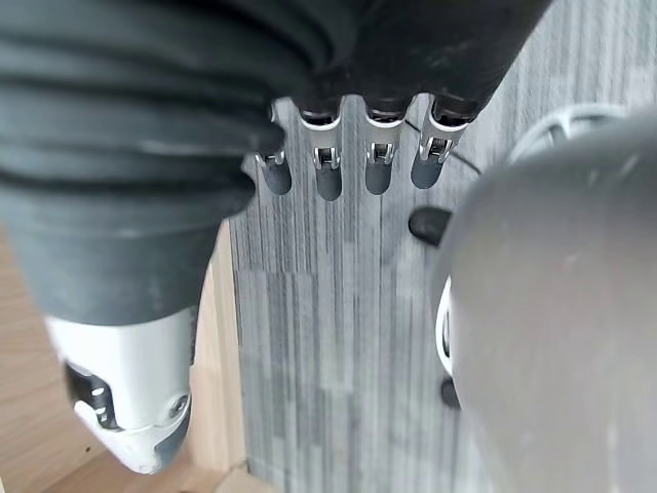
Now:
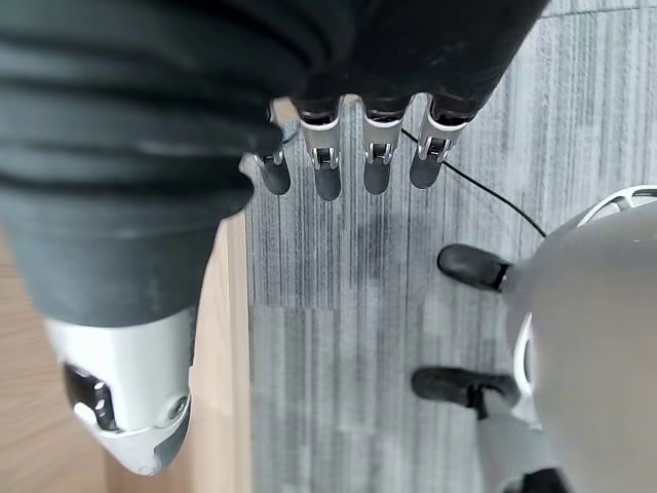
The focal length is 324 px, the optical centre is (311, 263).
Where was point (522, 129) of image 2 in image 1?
hidden
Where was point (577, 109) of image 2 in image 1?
[551, 60]
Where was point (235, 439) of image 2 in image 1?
[224, 394]
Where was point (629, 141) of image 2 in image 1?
[605, 90]
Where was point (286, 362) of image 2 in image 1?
[270, 324]
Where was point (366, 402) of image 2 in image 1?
[345, 361]
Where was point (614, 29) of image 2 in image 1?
out of view
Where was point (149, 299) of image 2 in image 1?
on the gripper
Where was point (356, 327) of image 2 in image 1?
[333, 290]
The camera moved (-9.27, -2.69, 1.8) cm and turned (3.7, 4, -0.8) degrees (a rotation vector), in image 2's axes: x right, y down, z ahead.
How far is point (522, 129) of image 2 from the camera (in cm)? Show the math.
Same point in image 1: hidden, so can't triangulate
Estimated depth ≈ 54.1 cm
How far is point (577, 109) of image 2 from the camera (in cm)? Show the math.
Same point in image 1: (551, 60)
Lens distortion: small
Corrected for the turn = (551, 60) rotated by (-3.7, -4, 0.8) degrees = (512, 99)
Disparity in x = 512 − 577 = -65 px
Pixels from centre = 512 − 311 = 201 px
Depth = (focal length × move right − pixels from centre × move ahead) / disparity = (324 × (-9.27) − 201 × 1.8) / (-65) = (-3003.48 − 361.8) / (-65) = -3365.28 / (-65) = 51.8 cm
